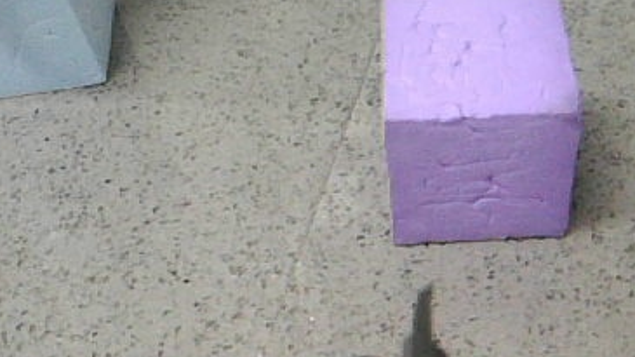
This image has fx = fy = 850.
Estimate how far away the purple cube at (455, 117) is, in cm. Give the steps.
Actual span: about 5.6 cm
Endpoints: (384, 120), (579, 113)
Span in pixels = sqrt((579 - 384)^2 + (120 - 113)^2) = 195 px
Distance from the camera = focal length * actual span / span in pixels = 850 * 5.6 / 195 = 24.4 cm
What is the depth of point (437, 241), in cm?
29.0
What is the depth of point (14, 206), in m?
0.316
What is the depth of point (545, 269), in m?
0.281
